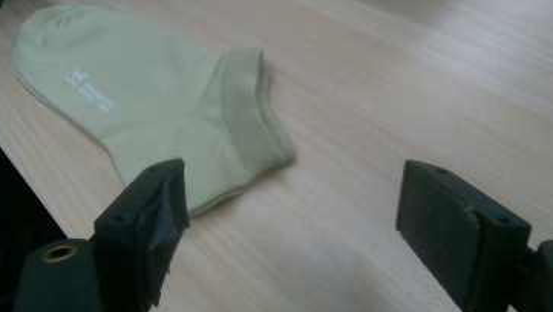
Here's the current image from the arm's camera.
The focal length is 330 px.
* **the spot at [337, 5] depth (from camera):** 22.1 cm
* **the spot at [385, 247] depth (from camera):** 13.6 cm
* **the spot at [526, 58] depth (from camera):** 18.8 cm
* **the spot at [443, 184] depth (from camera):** 8.1 cm
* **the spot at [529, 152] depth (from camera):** 15.7 cm
